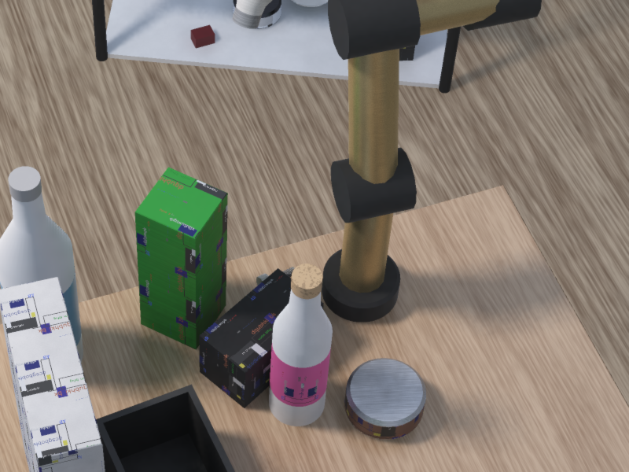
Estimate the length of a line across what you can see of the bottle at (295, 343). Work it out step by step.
Real size ≈ 5.8 cm
Edges: (272, 342), (330, 347)
Size in pixels = sqrt((330 - 272)^2 + (347 - 342)^2) = 58 px
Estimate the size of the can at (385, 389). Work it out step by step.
Real size ≈ 8.8 cm
Edges: (376, 438), (392, 359)
Size in pixels = sqrt((392 - 376)^2 + (438 - 359)^2) = 81 px
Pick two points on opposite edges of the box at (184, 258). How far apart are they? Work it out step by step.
Real size ≈ 9.7 cm
Edges: (137, 257), (226, 259)
Size in pixels = sqrt((226 - 137)^2 + (259 - 257)^2) = 89 px
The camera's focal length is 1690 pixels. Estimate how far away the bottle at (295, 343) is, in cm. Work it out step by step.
Depth = focal length * real size / size in pixels = 1690 * 5.8 / 58 = 169.0 cm
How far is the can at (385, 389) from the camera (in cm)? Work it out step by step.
Depth = focal length * real size / size in pixels = 1690 * 8.8 / 81 = 183.6 cm
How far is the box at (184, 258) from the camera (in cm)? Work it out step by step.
Depth = focal length * real size / size in pixels = 1690 * 9.7 / 89 = 184.2 cm
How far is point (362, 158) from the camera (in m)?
1.70
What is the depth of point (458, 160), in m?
2.82
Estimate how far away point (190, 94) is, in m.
2.88
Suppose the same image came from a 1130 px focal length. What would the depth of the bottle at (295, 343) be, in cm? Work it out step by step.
Depth = focal length * real size / size in pixels = 1130 * 5.8 / 58 = 113.0 cm
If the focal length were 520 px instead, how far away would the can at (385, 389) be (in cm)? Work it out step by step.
Depth = focal length * real size / size in pixels = 520 * 8.8 / 81 = 56.5 cm
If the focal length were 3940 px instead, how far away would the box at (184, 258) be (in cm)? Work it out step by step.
Depth = focal length * real size / size in pixels = 3940 * 9.7 / 89 = 429.4 cm
